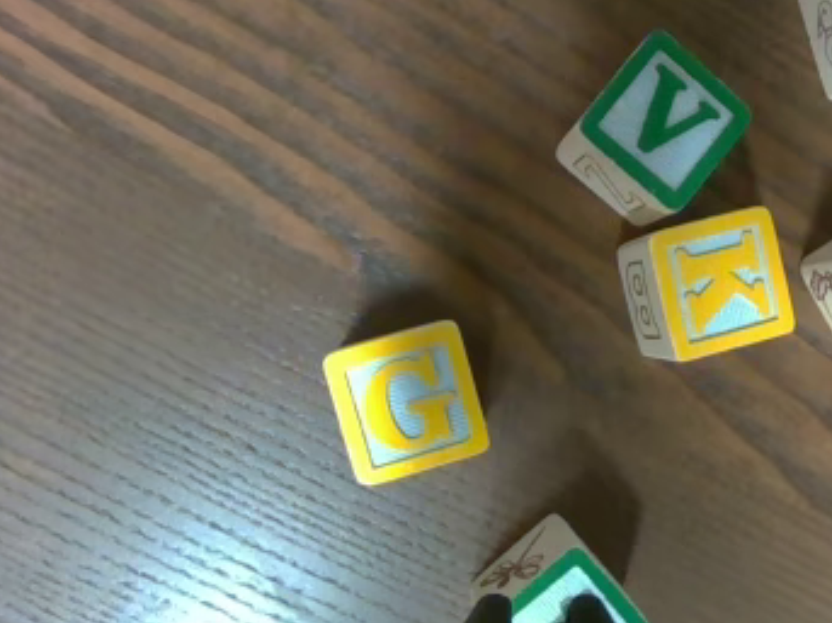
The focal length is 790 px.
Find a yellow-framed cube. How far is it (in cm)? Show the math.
Location: (399, 376)
Edges: (341, 422), (474, 383)
Apparent span = √((474 - 341)² + (422 - 383)²) = 139 px
True span ≈ 3.0 cm
Distance from the camera = focal length × true span / apparent span = 790 × 3.0 / 139 = 17.1 cm
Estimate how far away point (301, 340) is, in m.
0.196
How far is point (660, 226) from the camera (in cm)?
20.6
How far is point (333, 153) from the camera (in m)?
0.195
